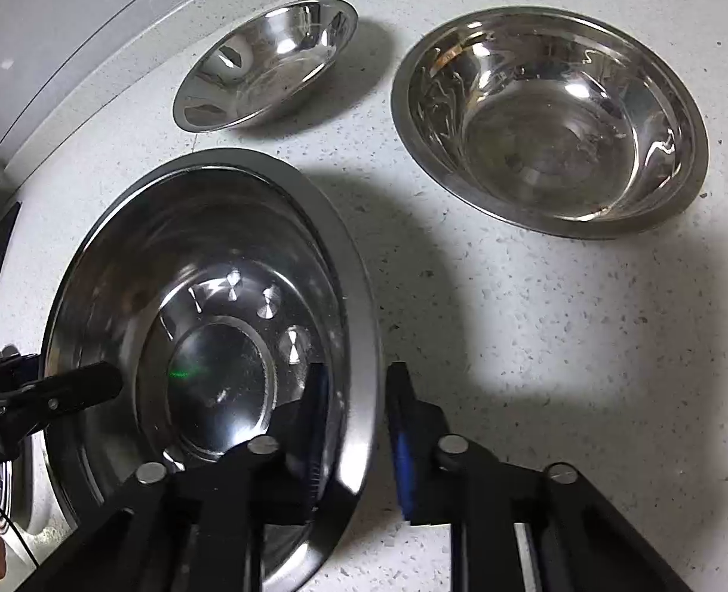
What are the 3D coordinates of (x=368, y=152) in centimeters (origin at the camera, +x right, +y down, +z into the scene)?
(0.3, -7.4, 18.0)

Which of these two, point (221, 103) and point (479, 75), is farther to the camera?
point (221, 103)

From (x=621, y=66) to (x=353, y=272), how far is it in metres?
0.159

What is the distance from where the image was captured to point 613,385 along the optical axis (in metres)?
0.113

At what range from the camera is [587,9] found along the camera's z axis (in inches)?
6.55

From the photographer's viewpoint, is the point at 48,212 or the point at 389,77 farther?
the point at 48,212

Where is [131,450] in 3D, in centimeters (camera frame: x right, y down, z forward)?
(-11.5, 7.9, 14.5)

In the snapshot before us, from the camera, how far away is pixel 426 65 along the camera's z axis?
13.6cm

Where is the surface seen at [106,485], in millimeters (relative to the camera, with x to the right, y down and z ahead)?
(-121, 93, 126)

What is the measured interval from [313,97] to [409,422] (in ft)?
0.665

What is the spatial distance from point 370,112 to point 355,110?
0.034ft

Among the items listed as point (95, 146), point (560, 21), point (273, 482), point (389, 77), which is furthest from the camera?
point (95, 146)

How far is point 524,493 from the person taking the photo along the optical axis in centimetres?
6.6

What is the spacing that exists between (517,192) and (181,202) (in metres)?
0.145

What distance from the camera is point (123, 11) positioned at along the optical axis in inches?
10.04

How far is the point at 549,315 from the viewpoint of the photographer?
12.9cm

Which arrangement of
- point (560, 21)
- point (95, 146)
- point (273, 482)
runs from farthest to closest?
point (95, 146) > point (560, 21) > point (273, 482)

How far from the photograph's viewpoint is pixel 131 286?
16.1 centimetres

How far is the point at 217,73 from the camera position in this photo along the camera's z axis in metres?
0.215

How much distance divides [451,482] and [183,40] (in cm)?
46.7

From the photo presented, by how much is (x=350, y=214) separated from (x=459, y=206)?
0.051 metres

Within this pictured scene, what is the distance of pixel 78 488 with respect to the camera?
115 millimetres

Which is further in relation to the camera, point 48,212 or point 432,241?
point 48,212
